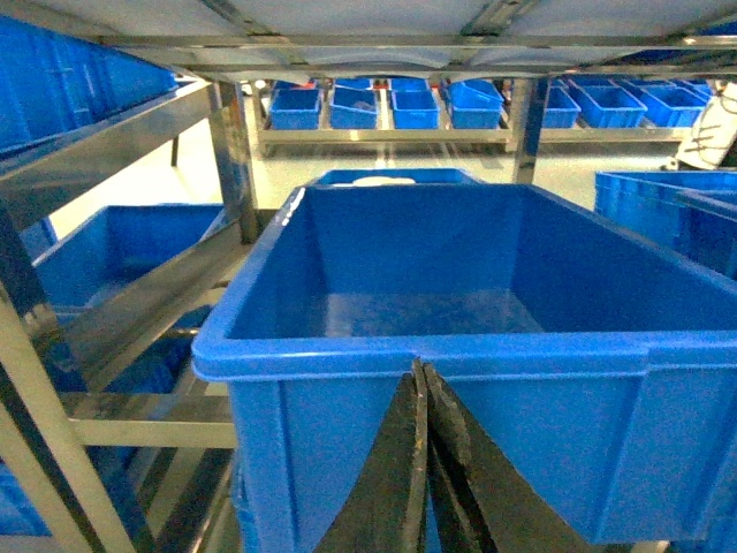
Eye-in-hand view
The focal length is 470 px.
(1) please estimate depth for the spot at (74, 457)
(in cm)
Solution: 49.1 centimeters or so.
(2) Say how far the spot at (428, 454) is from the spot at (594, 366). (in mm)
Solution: Looks like 186 millimeters.
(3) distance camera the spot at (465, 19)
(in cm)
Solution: It's about 44.0 centimeters away.
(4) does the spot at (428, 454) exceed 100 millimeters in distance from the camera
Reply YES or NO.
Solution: NO.
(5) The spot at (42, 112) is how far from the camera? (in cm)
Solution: Maybe 58.1 centimeters.
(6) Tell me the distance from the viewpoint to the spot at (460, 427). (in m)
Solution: Depth: 0.079 meters.
